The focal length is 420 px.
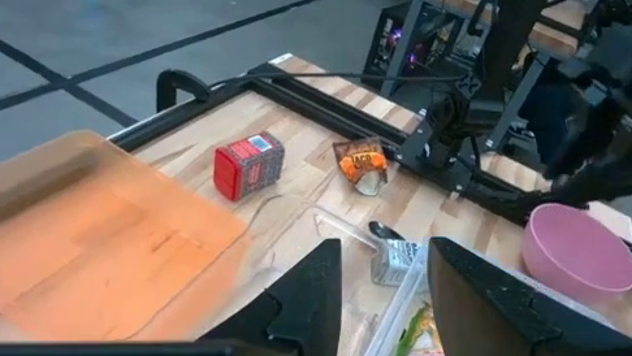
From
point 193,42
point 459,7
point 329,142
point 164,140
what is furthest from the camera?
point 193,42

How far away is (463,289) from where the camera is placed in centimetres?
7.9

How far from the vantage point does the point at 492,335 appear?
2.66 inches

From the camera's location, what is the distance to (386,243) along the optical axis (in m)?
0.508

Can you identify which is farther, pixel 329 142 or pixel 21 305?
pixel 329 142

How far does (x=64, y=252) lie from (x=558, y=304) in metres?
0.507

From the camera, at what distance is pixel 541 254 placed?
0.511 meters

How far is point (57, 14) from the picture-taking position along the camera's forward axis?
2733 millimetres

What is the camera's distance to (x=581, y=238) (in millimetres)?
583

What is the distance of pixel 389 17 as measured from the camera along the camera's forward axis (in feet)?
8.624

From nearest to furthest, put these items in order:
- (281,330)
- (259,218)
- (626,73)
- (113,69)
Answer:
(281,330)
(626,73)
(259,218)
(113,69)

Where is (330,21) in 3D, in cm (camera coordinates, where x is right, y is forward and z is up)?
(13.5, 369.0, 136.6)

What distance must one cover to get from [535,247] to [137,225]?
493 millimetres

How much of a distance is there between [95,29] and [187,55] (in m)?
0.570

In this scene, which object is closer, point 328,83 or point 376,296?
point 376,296

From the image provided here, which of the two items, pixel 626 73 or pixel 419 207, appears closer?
pixel 626 73

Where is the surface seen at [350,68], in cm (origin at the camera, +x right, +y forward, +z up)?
(25.4, 305.7, 79.6)

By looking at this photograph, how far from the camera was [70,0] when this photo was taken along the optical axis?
292.0cm

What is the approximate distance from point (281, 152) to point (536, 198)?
0.394 meters

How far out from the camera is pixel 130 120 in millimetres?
2088

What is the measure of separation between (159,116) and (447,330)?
0.642 m

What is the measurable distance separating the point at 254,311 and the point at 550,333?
0.045 m

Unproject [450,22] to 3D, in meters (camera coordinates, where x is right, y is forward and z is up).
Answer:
(0.969, 2.965, 1.118)
